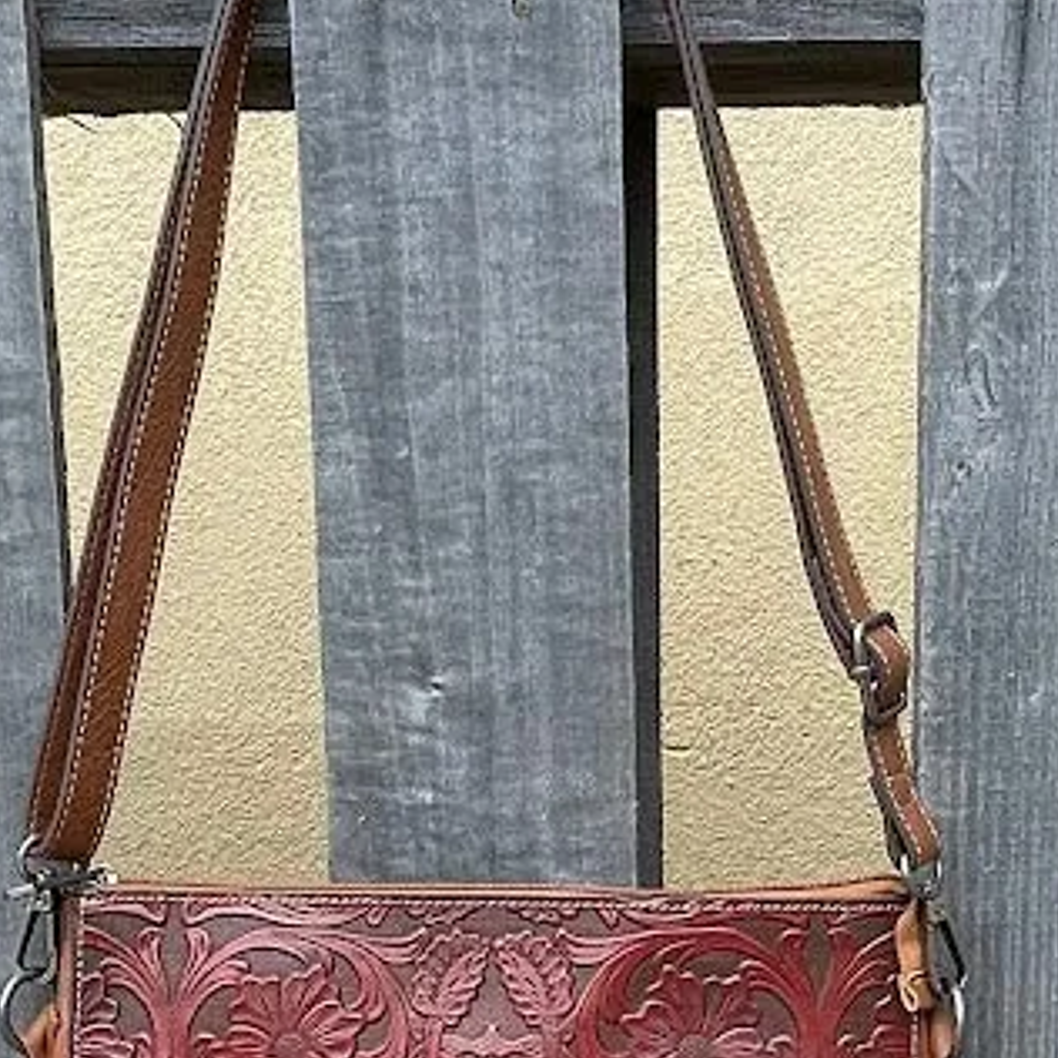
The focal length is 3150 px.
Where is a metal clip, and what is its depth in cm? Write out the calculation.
Pixel: (38, 939)
Opposite edges: (15, 1052), (55, 862)
Apparent size = √((55 − 15)² + (1052 − 862)²) = 194 px
Physical size ≈ 5.7 cm
Distance = focal length × physical size ÷ apparent size = 3150 × 5.7 ÷ 194 = 92.6 cm
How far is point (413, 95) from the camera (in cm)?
87.3
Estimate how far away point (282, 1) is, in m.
0.891
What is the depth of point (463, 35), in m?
0.870
